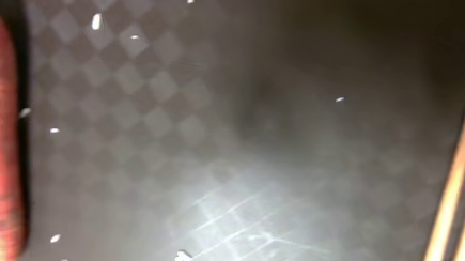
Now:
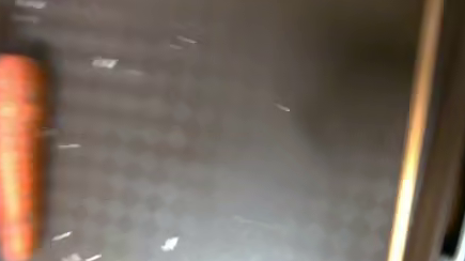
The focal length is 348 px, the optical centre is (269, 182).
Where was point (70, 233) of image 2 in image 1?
[59, 237]
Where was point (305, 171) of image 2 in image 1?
[357, 180]
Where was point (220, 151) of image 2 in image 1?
[246, 148]
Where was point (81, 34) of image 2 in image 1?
out of view
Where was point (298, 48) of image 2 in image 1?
[362, 8]
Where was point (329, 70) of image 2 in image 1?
[404, 42]
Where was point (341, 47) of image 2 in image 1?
[425, 9]
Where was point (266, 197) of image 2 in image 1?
[304, 209]
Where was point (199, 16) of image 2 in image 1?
out of view
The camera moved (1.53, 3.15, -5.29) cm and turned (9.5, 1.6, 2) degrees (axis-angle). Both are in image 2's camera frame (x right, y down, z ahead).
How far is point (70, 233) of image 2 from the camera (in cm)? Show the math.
In image 1: (59, 237)
Lens distortion: small
Without the rotation = (59, 237) rotated by (-9.5, -1.6, -2) degrees = (39, 308)
Shift in y = 308 − 233 = 75 px
Pixels from centre = 308 − 182 = 126 px
Depth = (focal length × move down − pixels from centre × move ahead) ÷ shift = (348 × 3.15 − 126 × (-5.29)) ÷ 75 = (1096.2 − (-666.54)) ÷ 75 = 1762.74 ÷ 75 = 23.5 cm
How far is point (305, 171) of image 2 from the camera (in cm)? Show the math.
In image 1: (357, 180)
Lens distortion: small
Without the rotation = (357, 180) rotated by (-9.5, -1.6, -2) degrees = (349, 235)
Shift in y = 235 − 171 = 64 px
Pixels from centre = 235 − 182 = 53 px
Depth = (focal length × move down − pixels from centre × move ahead) ÷ shift = (348 × 3.15 − 53 × (-5.29)) ÷ 64 = (1096.2 − (-280.37)) ÷ 64 = 1376.57 ÷ 64 = 21.5 cm
